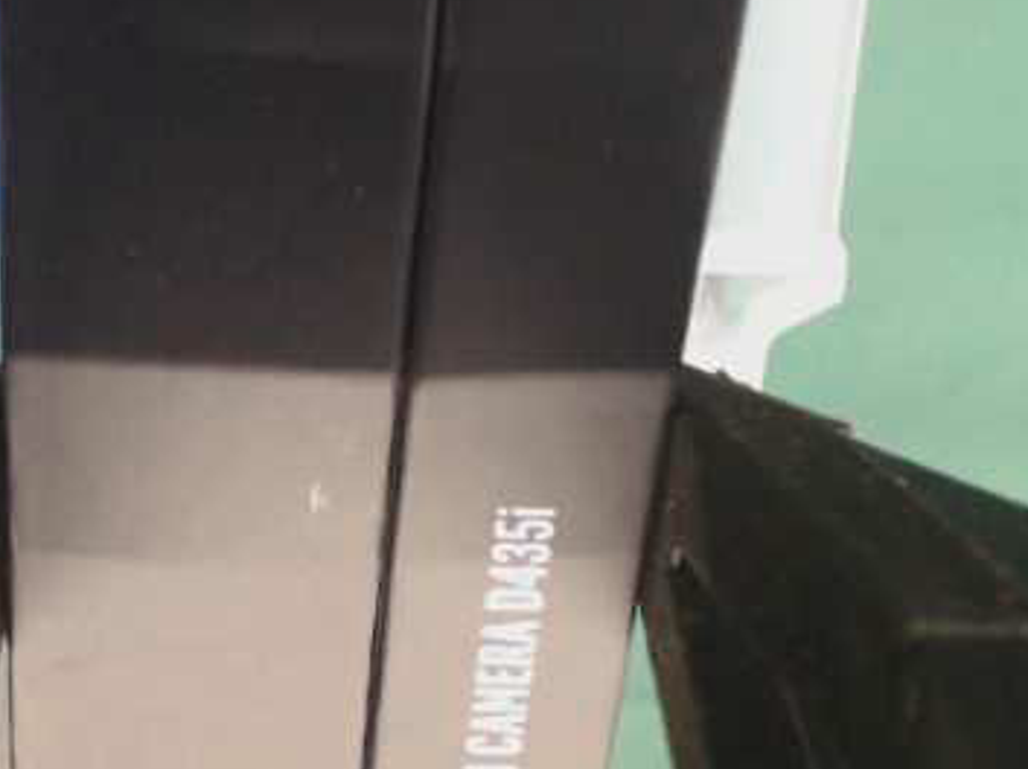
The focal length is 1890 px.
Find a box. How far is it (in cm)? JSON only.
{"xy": [374, 211], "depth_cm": 13.6}
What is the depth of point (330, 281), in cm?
13.9
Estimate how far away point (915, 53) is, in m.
0.437
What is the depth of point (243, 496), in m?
0.148
